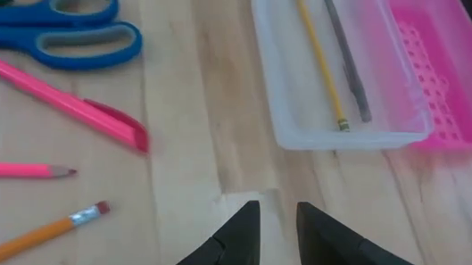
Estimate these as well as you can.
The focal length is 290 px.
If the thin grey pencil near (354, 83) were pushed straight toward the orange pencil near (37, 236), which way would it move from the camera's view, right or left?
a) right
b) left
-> b
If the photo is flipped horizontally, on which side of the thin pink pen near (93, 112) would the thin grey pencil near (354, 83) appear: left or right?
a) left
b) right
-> a
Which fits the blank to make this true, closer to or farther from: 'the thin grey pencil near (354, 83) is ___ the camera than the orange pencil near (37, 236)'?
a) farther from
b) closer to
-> a
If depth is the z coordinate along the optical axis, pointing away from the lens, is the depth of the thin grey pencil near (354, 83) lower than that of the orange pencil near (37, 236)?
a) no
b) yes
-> a
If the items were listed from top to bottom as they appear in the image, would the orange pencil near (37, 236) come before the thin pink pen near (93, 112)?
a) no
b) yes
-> a
